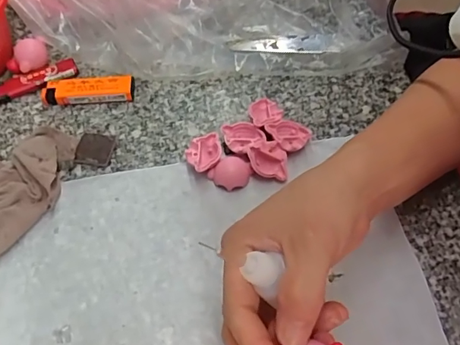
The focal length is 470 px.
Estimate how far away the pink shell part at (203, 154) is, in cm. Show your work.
Endpoints: (186, 159), (221, 147)
True span ~ 3.1 cm
Apparent span = sqrt((221 - 186)**2 + (159 - 147)**2) = 37 px
Distance = focal length * true span / apparent span = 470 * 3.1 / 37 = 39.4 cm
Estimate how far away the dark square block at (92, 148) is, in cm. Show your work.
Endpoints: (76, 146), (112, 153)
True span ~ 3.1 cm
Apparent span = sqrt((112 - 76)**2 + (153 - 146)**2) = 37 px
Distance = focal length * true span / apparent span = 470 * 3.1 / 37 = 39.4 cm
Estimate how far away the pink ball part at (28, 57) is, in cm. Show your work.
Endpoints: (28, 37), (28, 72)
True span ~ 3.2 cm
Apparent span = 72 - 37 = 35 px
Distance = focal length * true span / apparent span = 470 * 3.2 / 35 = 43.0 cm
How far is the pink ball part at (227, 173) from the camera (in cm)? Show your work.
Endpoints: (242, 158), (217, 185)
True span ~ 3.0 cm
Apparent span = sqrt((242 - 217)**2 + (185 - 158)**2) = 37 px
Distance = focal length * true span / apparent span = 470 * 3.0 / 37 = 38.1 cm
